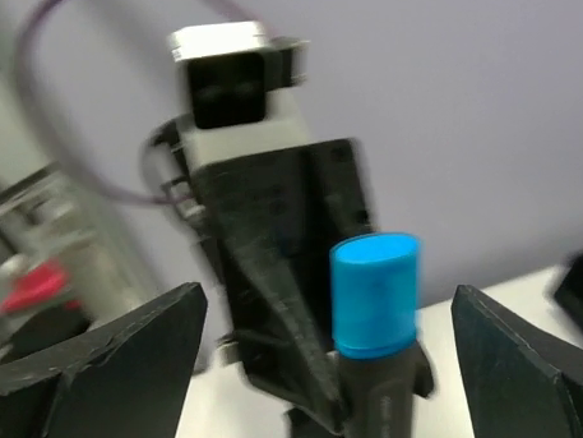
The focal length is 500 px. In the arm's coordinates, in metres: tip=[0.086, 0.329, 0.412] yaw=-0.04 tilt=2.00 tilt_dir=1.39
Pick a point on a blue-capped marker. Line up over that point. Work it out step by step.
Blue-capped marker: pixel (375, 267)
Going straight down, the gripper lands at: (350, 360)
Gap right in the picture ≈ 0.017 m
Gap up in the picture ≈ -0.010 m (measured in the arm's xy plane; from this camera angle, the point appears above the landing spot)
Picture right, in the arm's axes = (cos(yaw), sin(yaw)) = (cos(-0.04), sin(-0.04)) = (0.999, -0.040)
Picture up, in the arm's axes = (-sin(yaw), cos(yaw)) = (0.040, 0.999)
Move = gap right × picture right + gap up × picture up = 0.017 × (0.999, -0.040) + (-0.010) × (0.040, 0.999) = (0.017, -0.011) m
Goal = tip + move = (0.086, 0.329) + (0.017, -0.011) = (0.103, 0.318) m
Distance to move = √(0.017² + (-0.011)²) = 0.02025 m
Lined up to begin with (within 0.02 m)? 0.02025 ≥ 0.02, so no
